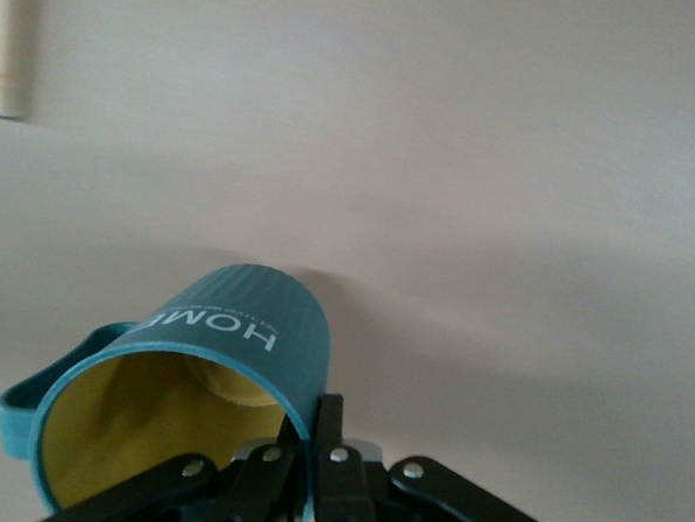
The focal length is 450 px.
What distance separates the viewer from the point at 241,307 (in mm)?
148

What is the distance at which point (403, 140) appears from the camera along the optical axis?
23.4cm

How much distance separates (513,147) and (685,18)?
95mm

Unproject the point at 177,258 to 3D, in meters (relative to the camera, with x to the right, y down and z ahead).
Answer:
(-0.098, -0.002, 0.259)

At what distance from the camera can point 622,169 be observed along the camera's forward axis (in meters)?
0.226

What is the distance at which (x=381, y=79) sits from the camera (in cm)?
22.9

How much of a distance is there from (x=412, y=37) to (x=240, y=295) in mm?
157

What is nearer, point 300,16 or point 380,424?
point 300,16

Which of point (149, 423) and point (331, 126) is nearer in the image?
point (149, 423)

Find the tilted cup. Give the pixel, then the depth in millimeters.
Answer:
(206, 372), 216 millimeters

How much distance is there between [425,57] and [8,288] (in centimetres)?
27.8

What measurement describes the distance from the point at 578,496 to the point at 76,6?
393 mm

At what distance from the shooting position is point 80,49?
0.790 ft

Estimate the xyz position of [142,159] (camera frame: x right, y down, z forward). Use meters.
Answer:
(-0.114, -0.057, 0.249)

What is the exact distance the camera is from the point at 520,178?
0.760 feet

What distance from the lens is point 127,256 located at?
0.262 meters

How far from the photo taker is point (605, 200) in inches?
9.04

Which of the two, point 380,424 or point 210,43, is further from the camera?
point 380,424
